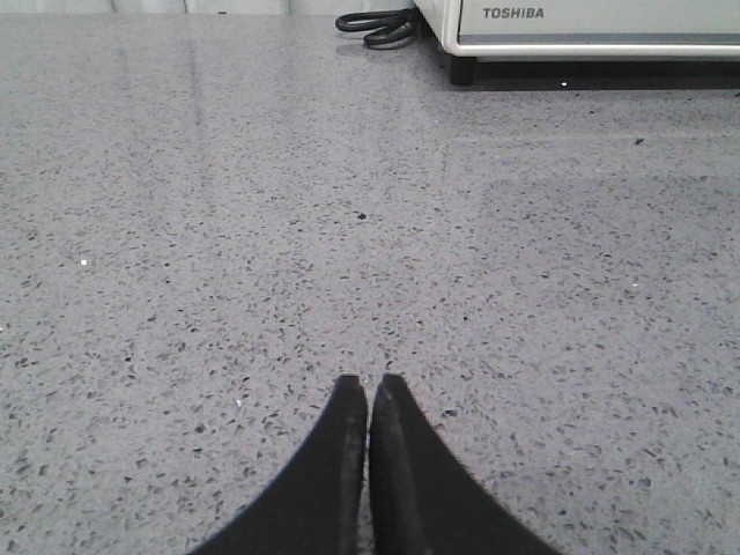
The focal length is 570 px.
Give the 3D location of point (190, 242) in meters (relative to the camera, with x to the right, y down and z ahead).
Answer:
(-0.078, -0.004, 0.244)

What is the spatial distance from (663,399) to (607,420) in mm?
21

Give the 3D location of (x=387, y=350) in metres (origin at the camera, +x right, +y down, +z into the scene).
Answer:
(0.006, 0.033, 0.191)

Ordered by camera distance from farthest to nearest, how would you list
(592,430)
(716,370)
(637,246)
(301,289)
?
(637,246)
(301,289)
(716,370)
(592,430)

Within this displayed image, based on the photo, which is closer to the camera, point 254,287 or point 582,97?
point 254,287

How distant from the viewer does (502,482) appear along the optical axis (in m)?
0.151

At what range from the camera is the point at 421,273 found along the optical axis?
0.227 meters

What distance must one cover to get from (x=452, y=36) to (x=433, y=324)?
0.246 m

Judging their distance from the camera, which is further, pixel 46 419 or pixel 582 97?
pixel 582 97

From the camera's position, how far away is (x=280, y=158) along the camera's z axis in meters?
0.314

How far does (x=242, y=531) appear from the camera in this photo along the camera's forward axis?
0.202 ft

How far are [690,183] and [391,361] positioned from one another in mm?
200

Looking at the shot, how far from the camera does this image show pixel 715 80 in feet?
1.401

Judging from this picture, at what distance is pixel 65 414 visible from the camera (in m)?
0.169

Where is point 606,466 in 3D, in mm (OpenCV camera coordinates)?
(64, 58, 155)

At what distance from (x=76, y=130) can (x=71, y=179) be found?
7.0 centimetres

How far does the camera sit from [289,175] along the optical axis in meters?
0.298

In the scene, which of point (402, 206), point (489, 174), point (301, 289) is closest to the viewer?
point (301, 289)

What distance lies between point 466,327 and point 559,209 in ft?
0.325

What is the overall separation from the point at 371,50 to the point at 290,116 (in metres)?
0.163

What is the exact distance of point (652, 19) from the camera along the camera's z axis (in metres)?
0.376

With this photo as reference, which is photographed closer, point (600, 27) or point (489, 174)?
point (489, 174)

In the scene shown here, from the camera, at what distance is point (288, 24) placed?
57.0 centimetres
